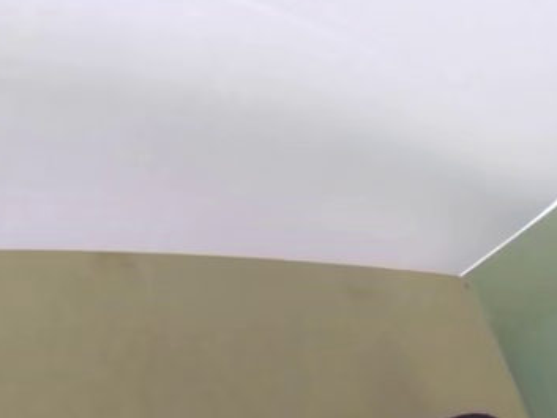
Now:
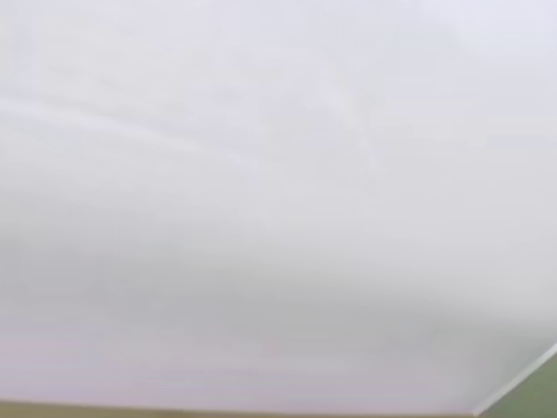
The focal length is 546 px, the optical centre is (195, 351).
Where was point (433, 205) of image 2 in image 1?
[410, 35]
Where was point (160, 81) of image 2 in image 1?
out of view
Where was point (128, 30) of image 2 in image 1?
out of view
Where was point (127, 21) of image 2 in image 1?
out of view
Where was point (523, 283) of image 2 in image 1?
[510, 136]
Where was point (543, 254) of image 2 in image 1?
[533, 107]
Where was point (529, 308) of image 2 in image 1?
[517, 165]
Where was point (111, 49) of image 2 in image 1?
out of view
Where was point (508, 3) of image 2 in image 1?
out of view
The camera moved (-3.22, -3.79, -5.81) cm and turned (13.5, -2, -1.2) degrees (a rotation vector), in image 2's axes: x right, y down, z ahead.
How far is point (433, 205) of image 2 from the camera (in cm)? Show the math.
Same point in image 1: (410, 35)
Lens distortion: too large to triangulate
Depth ≈ 60.1 cm
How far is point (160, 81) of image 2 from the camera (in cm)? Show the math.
Same point in image 1: out of view, so can't triangulate
Depth ≈ 41.4 cm
